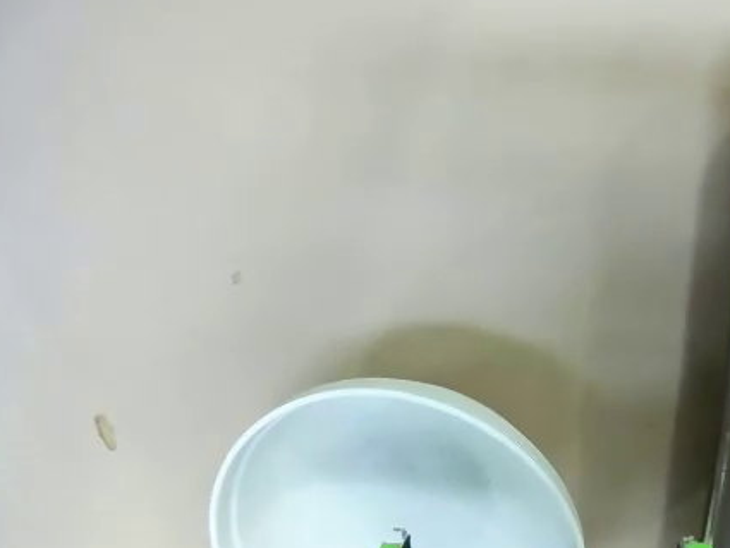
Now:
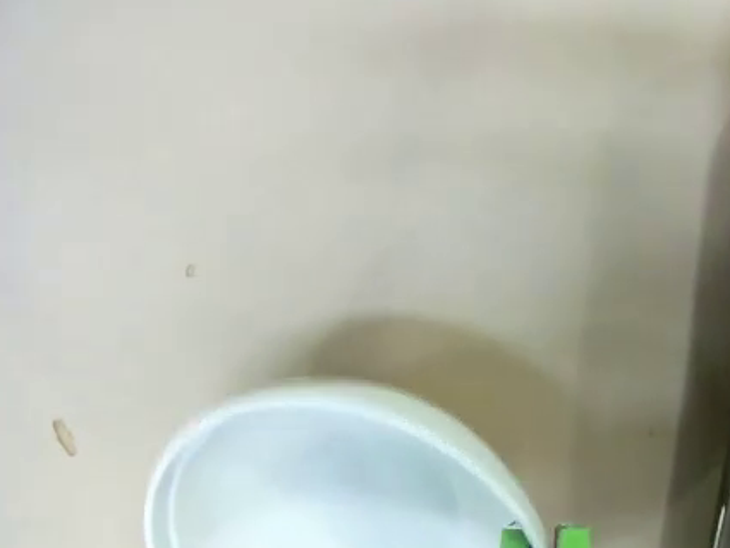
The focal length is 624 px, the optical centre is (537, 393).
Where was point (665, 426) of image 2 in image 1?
[663, 419]
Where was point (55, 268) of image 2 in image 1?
[106, 273]
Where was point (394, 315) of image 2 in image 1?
[423, 318]
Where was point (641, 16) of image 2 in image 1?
[640, 58]
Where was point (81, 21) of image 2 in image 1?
[135, 46]
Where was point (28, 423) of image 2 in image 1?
[70, 418]
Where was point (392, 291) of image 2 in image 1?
[422, 297]
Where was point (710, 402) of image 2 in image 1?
[703, 397]
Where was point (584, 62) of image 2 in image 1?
[591, 98]
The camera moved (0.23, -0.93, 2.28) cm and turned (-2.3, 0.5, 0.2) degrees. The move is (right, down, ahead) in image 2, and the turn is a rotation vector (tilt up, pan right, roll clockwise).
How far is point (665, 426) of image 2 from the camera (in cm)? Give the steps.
Match in image 1: (663, 419)
Lens distortion: small
With the camera's turn undone = (663, 419) rotated by (2.3, -0.5, -0.2) degrees = (657, 393)
Parallax in y = 393 - 426 = -33 px
Pixels from centre = 393 - 393 = 0 px
Depth = (focal length * move down - pixels from centre * move ahead) / parallax = (624 * (-0.93) - 0 * 2.28) / (-33) = (-580.32 - 0) / (-33) = -580.32 / (-33) = 17.6 cm
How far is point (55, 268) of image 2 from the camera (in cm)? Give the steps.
Match in image 1: (106, 273)
Lens distortion: too large to triangulate
Depth ~ 16.8 cm
